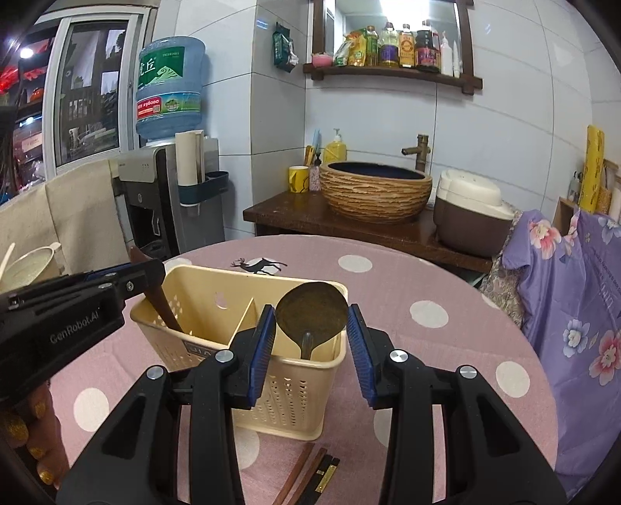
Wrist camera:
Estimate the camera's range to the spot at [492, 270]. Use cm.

Approximately 51.1 cm.

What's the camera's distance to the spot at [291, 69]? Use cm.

That's 71.9 cm.

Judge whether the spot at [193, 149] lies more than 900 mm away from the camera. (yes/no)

no

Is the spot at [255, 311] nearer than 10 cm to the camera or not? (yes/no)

no

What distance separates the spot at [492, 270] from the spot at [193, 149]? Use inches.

~35.7 in

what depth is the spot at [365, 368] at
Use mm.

That's 79 mm.

